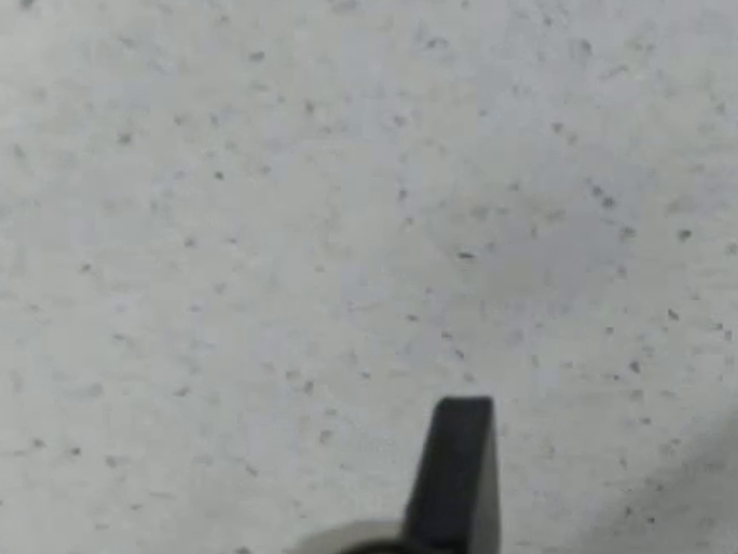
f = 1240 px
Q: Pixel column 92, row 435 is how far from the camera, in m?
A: 0.253
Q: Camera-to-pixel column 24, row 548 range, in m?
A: 0.264
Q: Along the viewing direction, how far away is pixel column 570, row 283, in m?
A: 0.243
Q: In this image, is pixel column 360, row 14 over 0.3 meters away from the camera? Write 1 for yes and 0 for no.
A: 0
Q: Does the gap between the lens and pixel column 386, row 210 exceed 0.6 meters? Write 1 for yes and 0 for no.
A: 0
